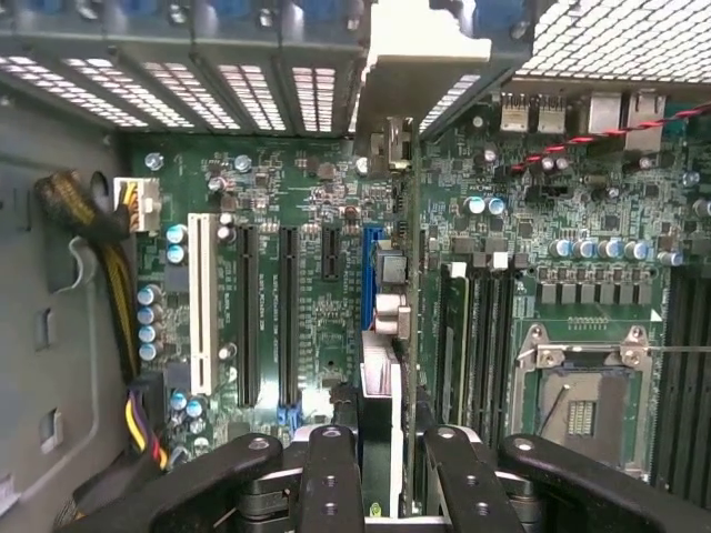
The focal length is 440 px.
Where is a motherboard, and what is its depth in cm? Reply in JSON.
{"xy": [268, 260], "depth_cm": 21.6}
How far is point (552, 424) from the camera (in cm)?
23.2
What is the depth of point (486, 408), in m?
0.229
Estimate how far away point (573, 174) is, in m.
0.221
